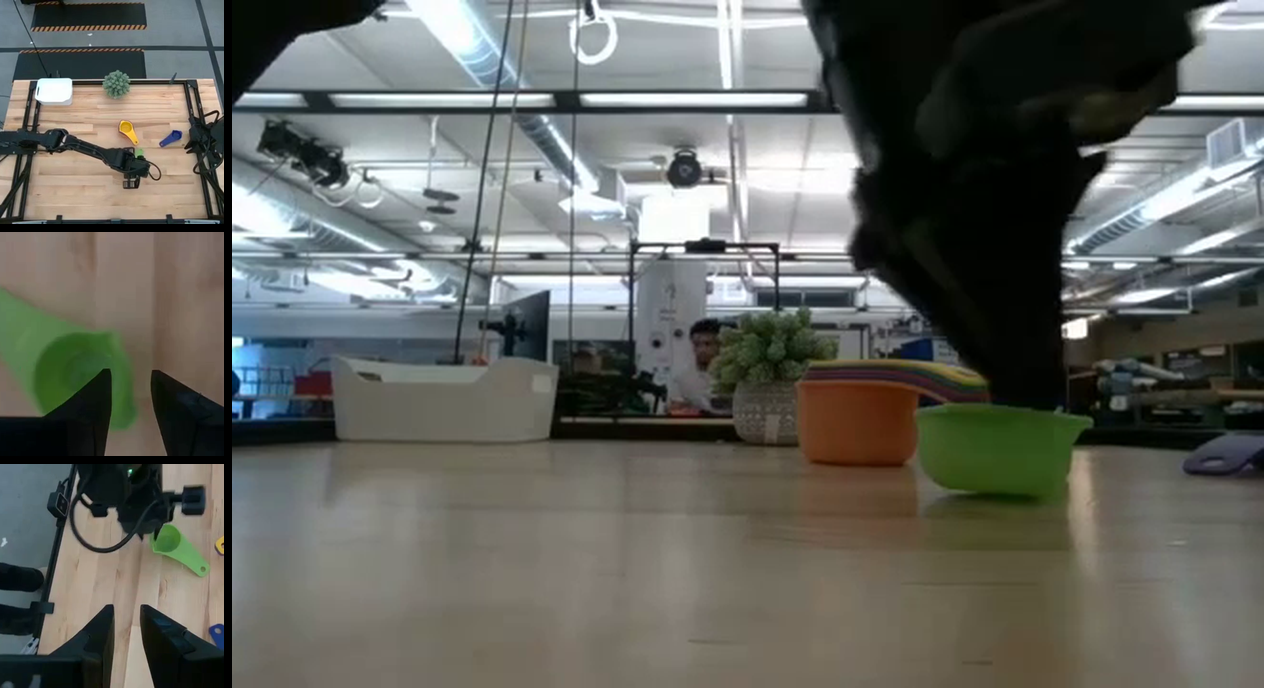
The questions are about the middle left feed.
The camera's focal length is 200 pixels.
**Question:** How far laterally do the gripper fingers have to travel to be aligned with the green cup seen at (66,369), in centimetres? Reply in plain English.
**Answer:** The sideways correction needed to align the end effector with the green cup seen at (66,369) is 5 cm to the left.

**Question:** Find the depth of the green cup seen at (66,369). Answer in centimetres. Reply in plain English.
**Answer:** From the lens, the green cup seen at (66,369) is about 14 cm away.

